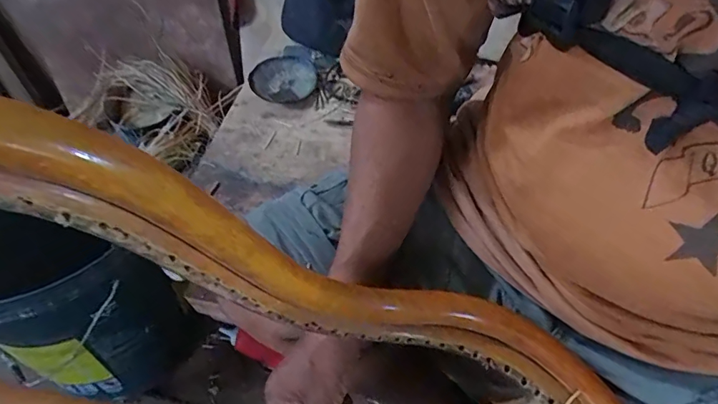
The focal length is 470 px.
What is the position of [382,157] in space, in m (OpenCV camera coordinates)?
(0.020, -0.037, 0.391)

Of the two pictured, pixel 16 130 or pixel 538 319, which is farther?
pixel 538 319

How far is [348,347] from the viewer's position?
375 mm

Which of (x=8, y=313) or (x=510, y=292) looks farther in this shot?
(x=8, y=313)

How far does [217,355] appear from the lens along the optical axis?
2.715ft

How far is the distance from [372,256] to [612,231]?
0.602 ft

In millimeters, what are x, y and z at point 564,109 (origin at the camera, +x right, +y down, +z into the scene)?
(126, -57, 289)

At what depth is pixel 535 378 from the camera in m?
0.363

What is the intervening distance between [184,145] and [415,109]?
45.4 cm

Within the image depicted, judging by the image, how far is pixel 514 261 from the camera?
0.391 meters

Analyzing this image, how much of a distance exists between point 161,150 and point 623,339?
2.016 ft

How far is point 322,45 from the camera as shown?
0.717 metres

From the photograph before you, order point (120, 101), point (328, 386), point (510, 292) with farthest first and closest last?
1. point (120, 101)
2. point (510, 292)
3. point (328, 386)

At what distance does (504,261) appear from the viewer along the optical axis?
397 millimetres

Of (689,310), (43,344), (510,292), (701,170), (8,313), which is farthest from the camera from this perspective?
(43,344)

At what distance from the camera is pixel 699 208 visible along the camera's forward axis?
0.862 feet

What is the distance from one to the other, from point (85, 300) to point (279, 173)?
280 millimetres

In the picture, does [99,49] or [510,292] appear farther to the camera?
[99,49]

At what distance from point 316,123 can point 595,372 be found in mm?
450

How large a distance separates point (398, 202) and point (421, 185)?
28mm

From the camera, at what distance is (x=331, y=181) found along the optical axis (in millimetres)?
469

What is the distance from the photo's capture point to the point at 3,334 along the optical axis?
1.797ft

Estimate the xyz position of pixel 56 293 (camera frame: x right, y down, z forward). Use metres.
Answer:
(-0.347, 0.105, 0.540)
